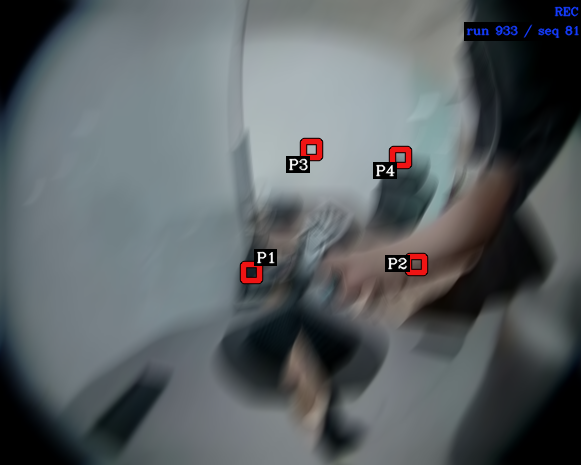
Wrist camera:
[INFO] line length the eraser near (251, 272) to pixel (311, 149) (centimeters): 122
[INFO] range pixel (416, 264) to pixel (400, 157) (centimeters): 162
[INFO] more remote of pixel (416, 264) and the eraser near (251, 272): eraser near (251, 272)
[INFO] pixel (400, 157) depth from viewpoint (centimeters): 114
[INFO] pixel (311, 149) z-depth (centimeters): 113
